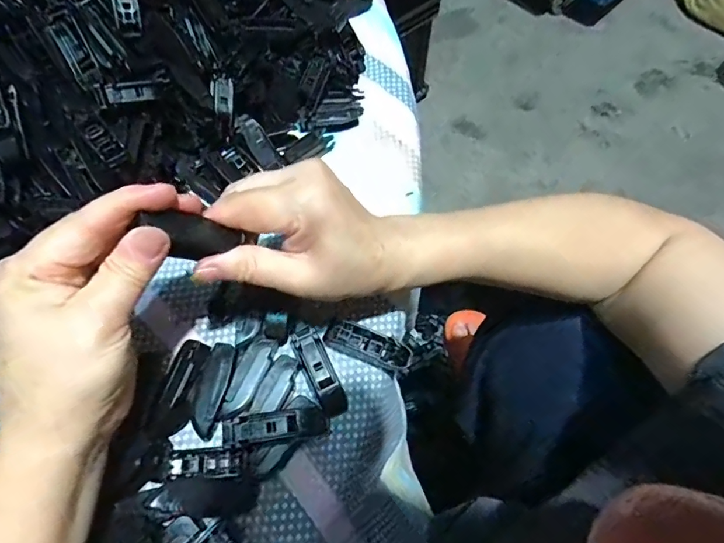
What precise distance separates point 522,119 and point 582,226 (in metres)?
1.31

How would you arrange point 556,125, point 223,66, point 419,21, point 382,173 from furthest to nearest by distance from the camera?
1. point 556,125
2. point 419,21
3. point 382,173
4. point 223,66

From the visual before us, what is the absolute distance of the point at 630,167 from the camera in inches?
55.61

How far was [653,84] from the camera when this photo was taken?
1569mm

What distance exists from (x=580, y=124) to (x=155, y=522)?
1575 millimetres

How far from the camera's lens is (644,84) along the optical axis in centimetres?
157.1

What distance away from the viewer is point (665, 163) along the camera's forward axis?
144.4 cm

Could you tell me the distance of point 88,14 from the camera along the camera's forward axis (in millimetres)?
310

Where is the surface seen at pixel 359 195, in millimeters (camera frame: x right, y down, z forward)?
(-2, -61, 367)

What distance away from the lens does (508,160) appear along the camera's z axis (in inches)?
52.65

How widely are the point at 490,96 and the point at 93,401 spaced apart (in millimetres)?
1555

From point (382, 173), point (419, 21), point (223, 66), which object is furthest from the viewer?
point (419, 21)

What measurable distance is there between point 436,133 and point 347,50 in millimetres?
1124

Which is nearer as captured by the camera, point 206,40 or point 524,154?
point 206,40

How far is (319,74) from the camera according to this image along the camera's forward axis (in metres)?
0.36

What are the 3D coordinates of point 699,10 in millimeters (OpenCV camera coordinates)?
(1182, -915, 1607)

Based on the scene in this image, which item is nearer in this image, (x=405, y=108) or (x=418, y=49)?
(x=405, y=108)

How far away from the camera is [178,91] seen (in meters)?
0.32

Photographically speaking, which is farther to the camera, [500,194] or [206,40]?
[500,194]

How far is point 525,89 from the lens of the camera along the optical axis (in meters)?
1.49

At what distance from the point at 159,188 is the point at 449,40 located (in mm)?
1557

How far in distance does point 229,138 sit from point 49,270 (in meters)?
0.18

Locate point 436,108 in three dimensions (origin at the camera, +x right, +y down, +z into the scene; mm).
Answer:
(245, -535, 1509)
